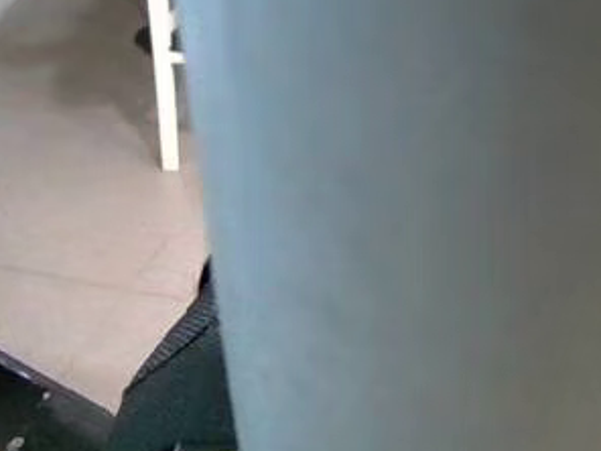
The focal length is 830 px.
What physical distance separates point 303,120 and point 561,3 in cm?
1.6

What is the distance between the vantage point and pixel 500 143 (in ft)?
0.139

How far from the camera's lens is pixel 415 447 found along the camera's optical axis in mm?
56

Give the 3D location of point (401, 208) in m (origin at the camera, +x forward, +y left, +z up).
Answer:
(0.047, -0.006, 0.001)

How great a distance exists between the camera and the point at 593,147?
0.041 metres

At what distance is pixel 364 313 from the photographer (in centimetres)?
5.2

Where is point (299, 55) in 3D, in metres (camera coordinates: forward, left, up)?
(0.045, 0.000, 0.009)

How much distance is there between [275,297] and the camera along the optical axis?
0.186ft

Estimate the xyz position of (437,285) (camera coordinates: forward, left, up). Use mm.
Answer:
(48, -8, -3)

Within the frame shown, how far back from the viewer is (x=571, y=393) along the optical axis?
0.164ft

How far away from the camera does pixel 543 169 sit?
0.043 meters

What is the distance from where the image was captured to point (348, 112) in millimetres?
45

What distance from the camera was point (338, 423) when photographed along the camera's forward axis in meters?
0.059

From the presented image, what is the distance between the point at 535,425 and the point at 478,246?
0.014m

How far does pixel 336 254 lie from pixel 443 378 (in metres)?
0.010
